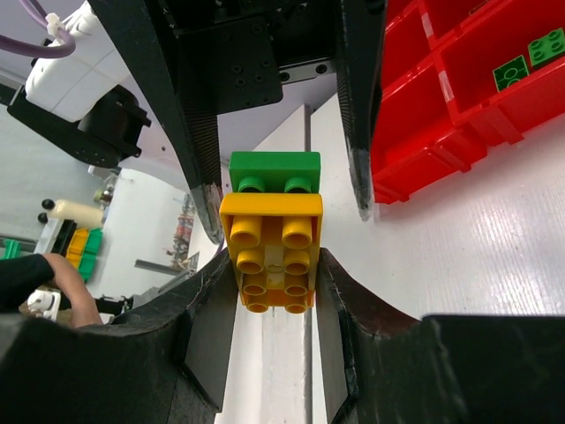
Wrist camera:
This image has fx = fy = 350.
(1) Pretend the robot grabs the yellow lego at <271, 229> and brings it to the green lego at <513, 71>. Does the gripper carry it left or right in the frame?
Solution: right
(2) Would you say the green block at <256, 171> is closer to the viewer than the green lego at <513, 71>, or farther from the viewer?
Solution: closer
(3) Compared to the green block at <256, 171>, does the green lego at <513, 71> lie to the left or the right in this wrist-camera image?
Solution: right
